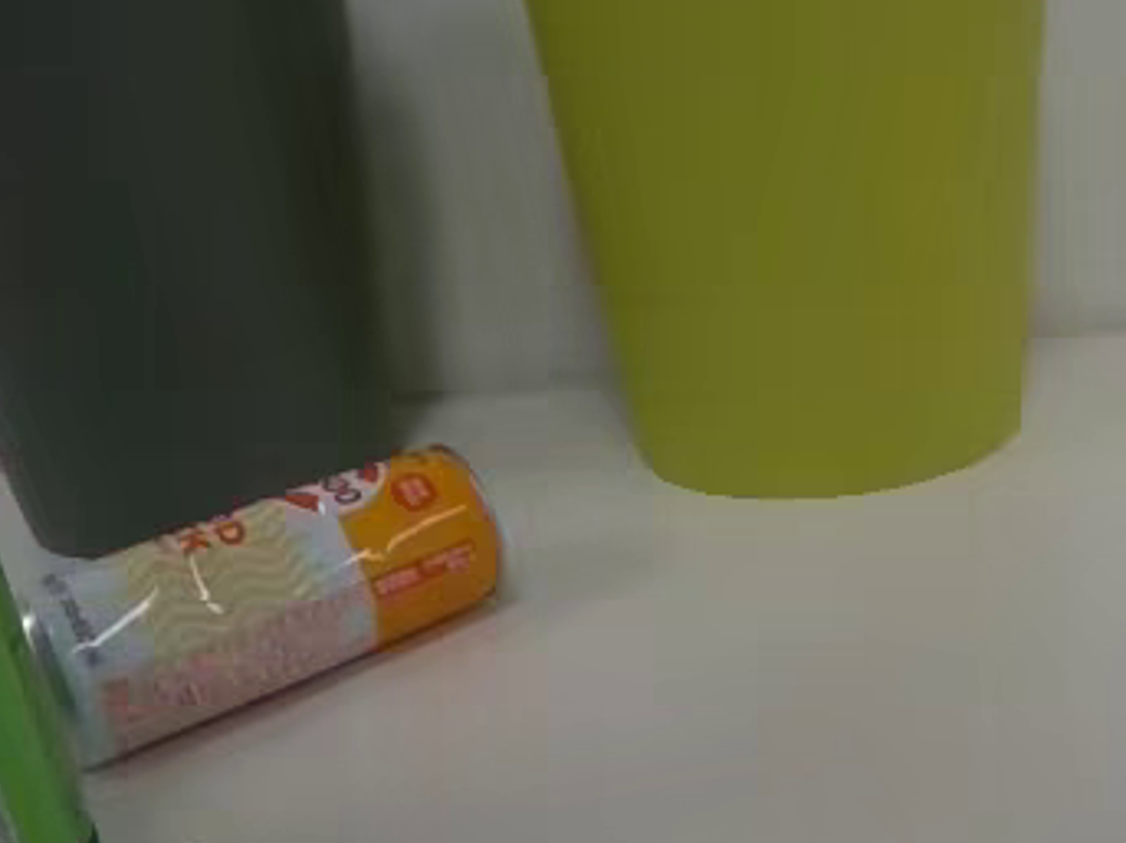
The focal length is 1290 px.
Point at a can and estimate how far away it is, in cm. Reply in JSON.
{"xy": [221, 615], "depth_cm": 35.0}
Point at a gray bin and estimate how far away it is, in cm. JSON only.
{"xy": [146, 227], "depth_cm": 44.8}
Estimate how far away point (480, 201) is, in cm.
61.7
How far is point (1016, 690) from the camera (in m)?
0.33
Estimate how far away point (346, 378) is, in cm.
52.3
